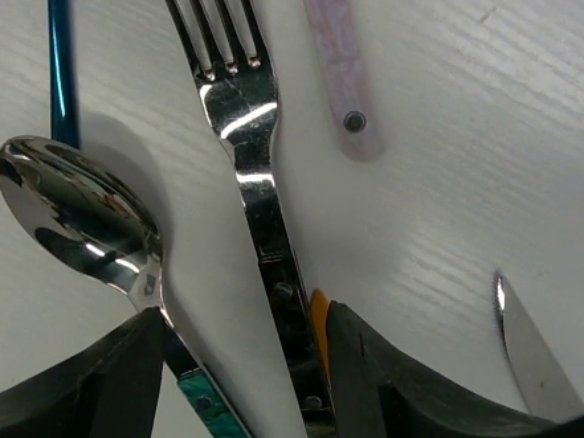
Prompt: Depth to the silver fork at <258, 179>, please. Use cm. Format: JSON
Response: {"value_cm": 16.5}

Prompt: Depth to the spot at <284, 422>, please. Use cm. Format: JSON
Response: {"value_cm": 20.4}

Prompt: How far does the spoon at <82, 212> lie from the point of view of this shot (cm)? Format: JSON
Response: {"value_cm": 15.3}

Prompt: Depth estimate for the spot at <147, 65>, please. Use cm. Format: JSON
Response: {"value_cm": 16.1}

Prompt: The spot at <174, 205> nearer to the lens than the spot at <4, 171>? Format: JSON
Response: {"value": false}

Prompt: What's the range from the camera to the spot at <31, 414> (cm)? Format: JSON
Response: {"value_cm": 7.1}

